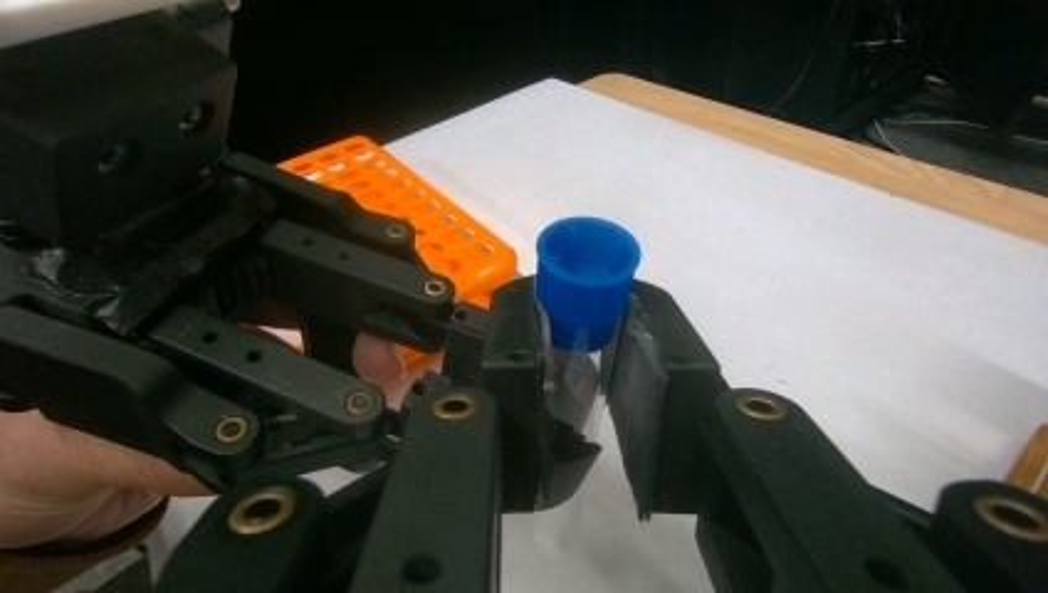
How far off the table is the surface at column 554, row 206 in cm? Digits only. 0.0
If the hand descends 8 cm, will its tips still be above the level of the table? Yes.
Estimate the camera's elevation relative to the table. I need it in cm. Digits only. 23.3
